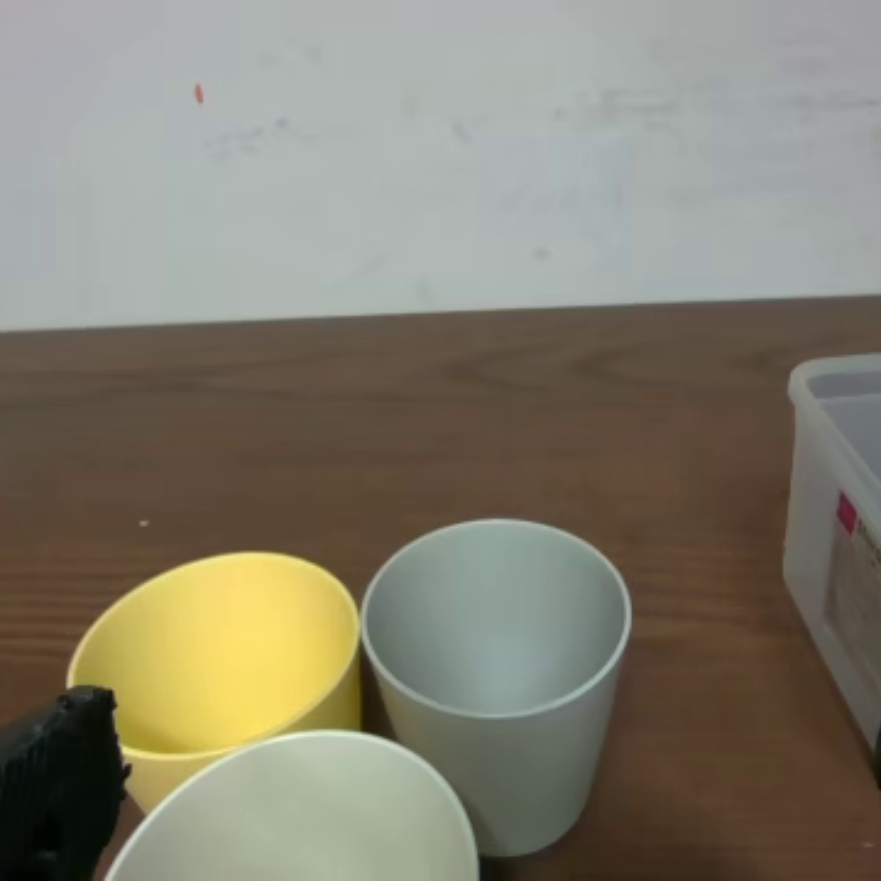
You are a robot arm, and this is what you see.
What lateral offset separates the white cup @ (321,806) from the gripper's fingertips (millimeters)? 38 mm to the left.
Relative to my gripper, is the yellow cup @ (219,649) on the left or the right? Left.
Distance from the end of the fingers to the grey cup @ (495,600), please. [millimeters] 173 mm.
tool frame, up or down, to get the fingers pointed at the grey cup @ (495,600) Down.
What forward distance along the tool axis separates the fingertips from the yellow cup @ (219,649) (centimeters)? 13 cm.
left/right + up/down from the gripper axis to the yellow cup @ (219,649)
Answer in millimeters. 85 mm to the left, then 100 mm down.
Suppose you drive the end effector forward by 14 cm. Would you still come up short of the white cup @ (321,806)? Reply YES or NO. NO.
